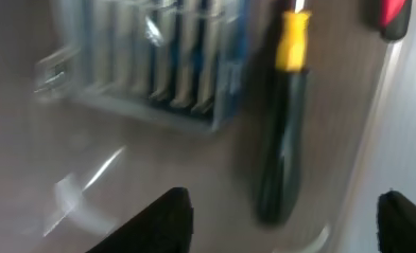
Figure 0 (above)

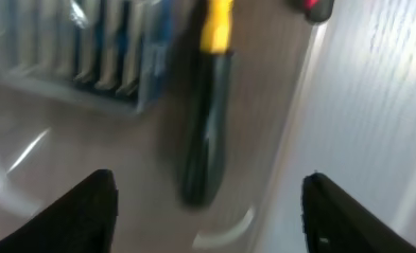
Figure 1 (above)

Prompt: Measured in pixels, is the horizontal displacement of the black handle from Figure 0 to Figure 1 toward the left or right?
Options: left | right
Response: left

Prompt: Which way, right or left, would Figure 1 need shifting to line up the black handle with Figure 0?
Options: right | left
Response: right

